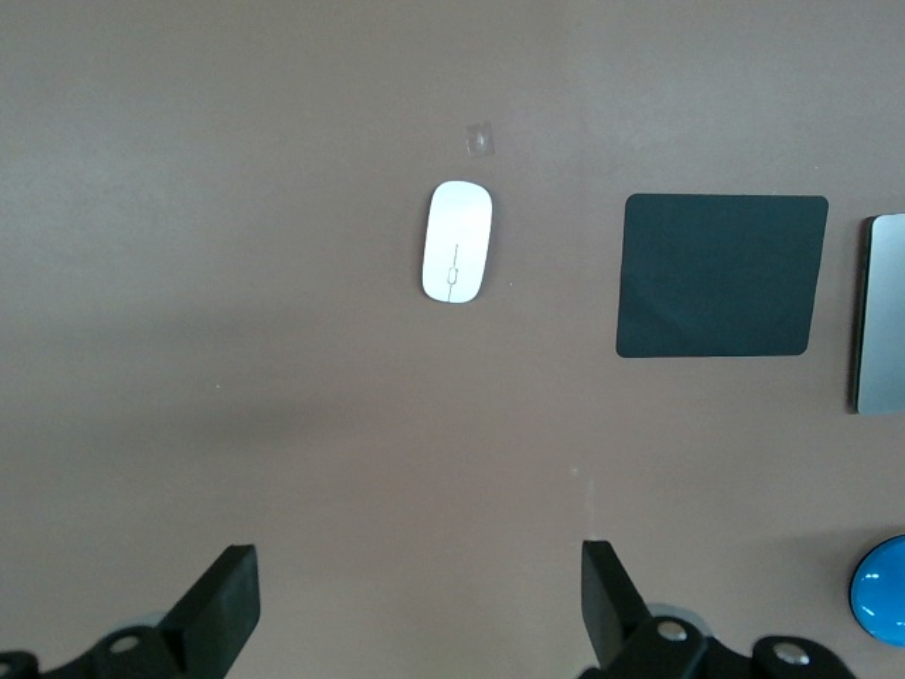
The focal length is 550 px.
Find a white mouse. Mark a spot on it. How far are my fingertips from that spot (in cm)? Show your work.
Where the fingertips would meet: pixel (422, 552), depth ≈ 16.4 cm
White mouse: pixel (460, 215), depth ≈ 50.6 cm
Ahead = object depth - fingertip depth = 50.6 - 16.4 = 34.2 cm
Right of the fingertips ≈ 1.3 cm
Down from the fingertips ≈ -18.2 cm
Distance = sqrt(ahead^2 + right^2 + down^2) = sqrt(34.2^2 + 1.3^2 + (-18.2)^2) = 38.8 cm
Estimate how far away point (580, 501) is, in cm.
59.6
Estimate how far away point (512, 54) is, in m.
0.490
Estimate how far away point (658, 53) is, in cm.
49.7
